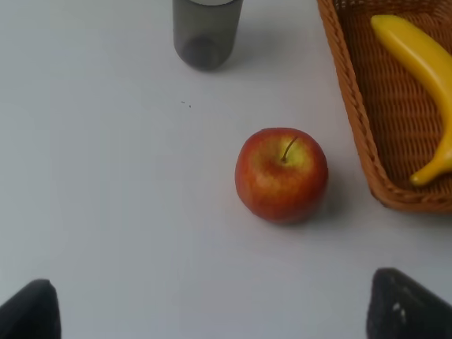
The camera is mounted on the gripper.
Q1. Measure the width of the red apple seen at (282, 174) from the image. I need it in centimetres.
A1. 7.6 centimetres

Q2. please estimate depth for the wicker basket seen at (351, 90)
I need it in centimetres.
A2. 43.1 centimetres

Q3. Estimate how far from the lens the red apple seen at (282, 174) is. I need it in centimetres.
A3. 38.2 centimetres

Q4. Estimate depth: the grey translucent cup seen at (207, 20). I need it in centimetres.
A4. 43.3 centimetres

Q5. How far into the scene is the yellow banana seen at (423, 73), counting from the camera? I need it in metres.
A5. 0.477 metres

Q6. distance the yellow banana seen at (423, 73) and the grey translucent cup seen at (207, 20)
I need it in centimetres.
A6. 22.1 centimetres

